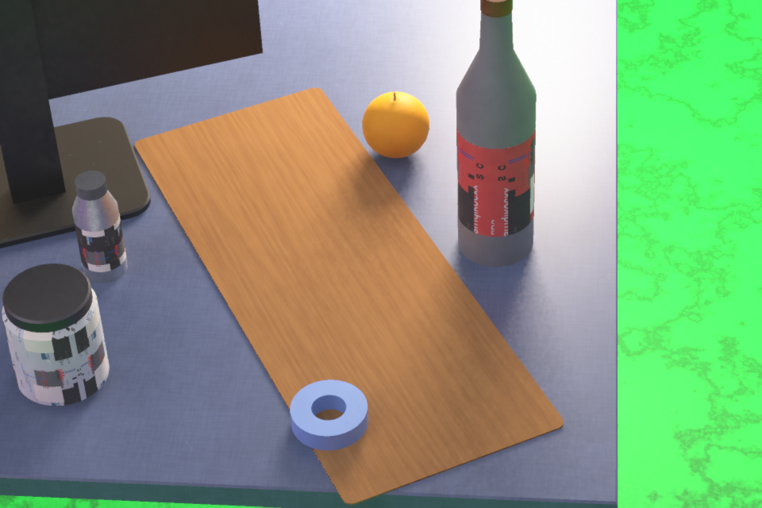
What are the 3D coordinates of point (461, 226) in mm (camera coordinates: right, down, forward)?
(80, -27, 1944)

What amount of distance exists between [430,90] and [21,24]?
1.596 ft

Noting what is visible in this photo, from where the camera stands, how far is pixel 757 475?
8.503ft

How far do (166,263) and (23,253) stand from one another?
14.8cm

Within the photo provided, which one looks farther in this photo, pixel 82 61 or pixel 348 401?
pixel 82 61

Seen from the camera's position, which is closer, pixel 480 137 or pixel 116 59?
pixel 480 137

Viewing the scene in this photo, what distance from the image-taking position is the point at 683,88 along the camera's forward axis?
322.2 centimetres

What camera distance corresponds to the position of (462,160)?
1.885 meters

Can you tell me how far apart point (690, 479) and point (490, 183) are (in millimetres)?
855

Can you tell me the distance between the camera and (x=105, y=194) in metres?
1.900

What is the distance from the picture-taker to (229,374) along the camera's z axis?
1852 millimetres

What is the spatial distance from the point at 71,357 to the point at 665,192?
144.8cm

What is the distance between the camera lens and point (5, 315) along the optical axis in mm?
1787

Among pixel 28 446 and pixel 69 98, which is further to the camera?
pixel 69 98

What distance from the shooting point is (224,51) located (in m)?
2.028

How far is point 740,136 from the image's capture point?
3.124 meters

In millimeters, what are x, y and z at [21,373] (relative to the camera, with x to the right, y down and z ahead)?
(-331, 110, 1809)
